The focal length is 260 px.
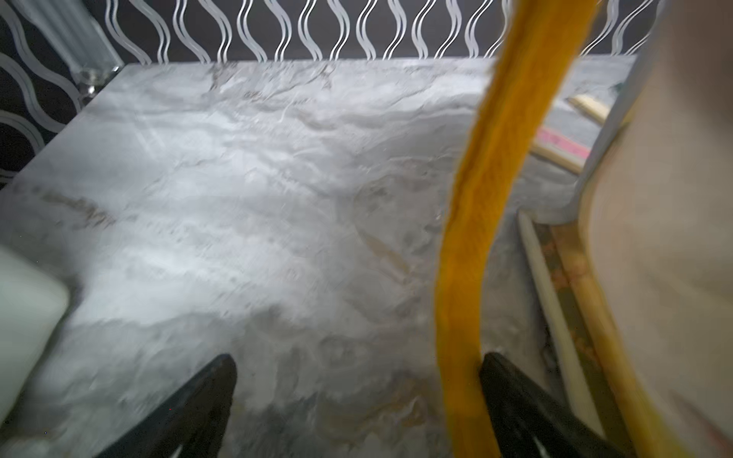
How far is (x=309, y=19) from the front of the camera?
338 millimetres

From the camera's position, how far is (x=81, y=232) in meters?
0.172

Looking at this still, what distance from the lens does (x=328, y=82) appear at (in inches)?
11.87

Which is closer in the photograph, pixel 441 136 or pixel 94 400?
pixel 94 400

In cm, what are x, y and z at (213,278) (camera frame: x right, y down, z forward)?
(-9.0, 3.5, 15.6)

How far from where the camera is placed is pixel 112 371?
12.6 centimetres

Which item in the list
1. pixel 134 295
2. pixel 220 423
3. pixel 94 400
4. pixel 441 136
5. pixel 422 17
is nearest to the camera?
pixel 220 423

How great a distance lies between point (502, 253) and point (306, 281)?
13.1 cm

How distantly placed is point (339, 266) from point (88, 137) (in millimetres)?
262

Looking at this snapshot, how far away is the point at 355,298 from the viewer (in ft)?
0.498

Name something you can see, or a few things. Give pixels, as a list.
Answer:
- yellow handle [495,197]

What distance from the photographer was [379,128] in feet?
0.825

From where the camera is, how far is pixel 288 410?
0.119m

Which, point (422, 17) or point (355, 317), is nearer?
point (355, 317)

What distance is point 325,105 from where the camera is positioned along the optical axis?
0.273m

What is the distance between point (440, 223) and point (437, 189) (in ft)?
0.103

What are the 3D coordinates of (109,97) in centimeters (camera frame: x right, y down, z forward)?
(-27.2, -12.1, 27.5)
